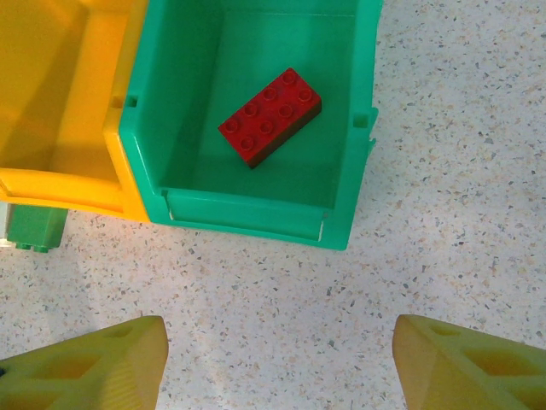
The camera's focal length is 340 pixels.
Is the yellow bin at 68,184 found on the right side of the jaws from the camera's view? Nope
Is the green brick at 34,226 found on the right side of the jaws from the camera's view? Nope
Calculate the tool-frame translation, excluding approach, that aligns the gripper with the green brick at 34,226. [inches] Left 6.9 inches / down 1.8 inches
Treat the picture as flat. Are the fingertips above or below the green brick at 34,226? Below
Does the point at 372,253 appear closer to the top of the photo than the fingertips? Yep
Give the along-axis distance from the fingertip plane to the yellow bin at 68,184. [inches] About 4.6 inches
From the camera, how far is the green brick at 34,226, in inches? About 9.5 inches
